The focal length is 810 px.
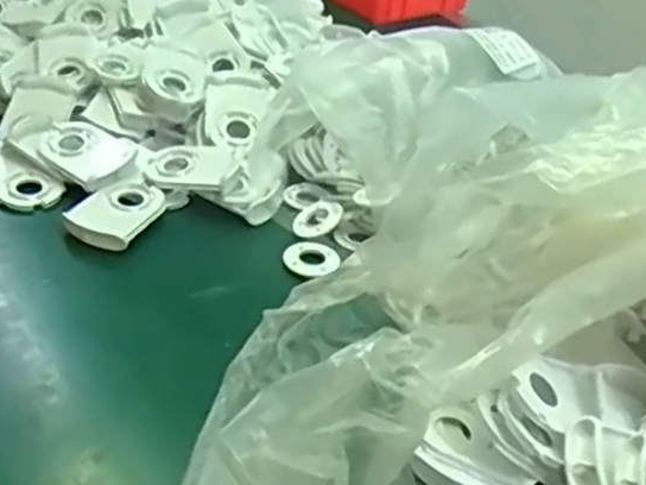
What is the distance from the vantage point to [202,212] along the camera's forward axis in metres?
0.711

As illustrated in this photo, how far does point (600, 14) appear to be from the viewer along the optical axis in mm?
2108

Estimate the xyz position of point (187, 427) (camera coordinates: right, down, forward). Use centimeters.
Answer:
(-8.3, 11.3, 49.7)

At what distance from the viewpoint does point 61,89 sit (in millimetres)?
790

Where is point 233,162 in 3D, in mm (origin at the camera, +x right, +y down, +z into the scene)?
(-79, -70, 711)

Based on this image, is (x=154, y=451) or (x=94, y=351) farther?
(x=94, y=351)

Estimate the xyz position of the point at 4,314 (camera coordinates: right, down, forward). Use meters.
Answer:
(-0.220, 0.050, 0.562)

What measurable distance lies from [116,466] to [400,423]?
0.168 metres

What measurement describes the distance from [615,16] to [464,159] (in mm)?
1720

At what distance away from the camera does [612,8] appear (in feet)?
6.936

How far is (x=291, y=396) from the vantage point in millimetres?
456

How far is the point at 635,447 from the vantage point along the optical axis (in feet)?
1.450

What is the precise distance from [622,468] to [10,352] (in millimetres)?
381

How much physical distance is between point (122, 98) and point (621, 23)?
1.731m

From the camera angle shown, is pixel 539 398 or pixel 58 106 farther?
pixel 58 106

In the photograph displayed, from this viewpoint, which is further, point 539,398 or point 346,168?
point 346,168

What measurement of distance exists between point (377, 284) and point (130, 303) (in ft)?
0.597

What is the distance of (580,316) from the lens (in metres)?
0.454

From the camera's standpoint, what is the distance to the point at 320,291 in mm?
563

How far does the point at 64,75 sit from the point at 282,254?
319 mm

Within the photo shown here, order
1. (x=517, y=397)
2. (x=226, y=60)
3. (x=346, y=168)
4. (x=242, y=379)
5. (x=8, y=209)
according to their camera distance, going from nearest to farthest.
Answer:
(x=517, y=397), (x=242, y=379), (x=8, y=209), (x=346, y=168), (x=226, y=60)

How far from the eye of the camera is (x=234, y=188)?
698 mm

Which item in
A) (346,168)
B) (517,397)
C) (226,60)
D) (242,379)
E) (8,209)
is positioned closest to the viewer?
(517,397)
